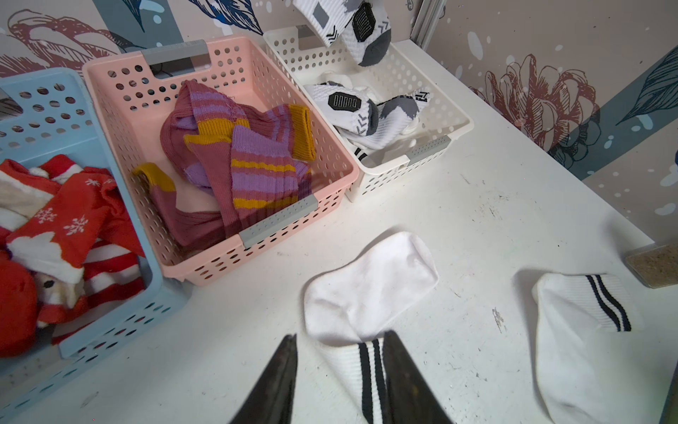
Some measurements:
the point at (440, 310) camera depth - 29.3 cm
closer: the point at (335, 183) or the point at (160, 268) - the point at (160, 268)
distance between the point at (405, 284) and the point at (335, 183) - 14.7 cm
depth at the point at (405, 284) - 29.4 cm
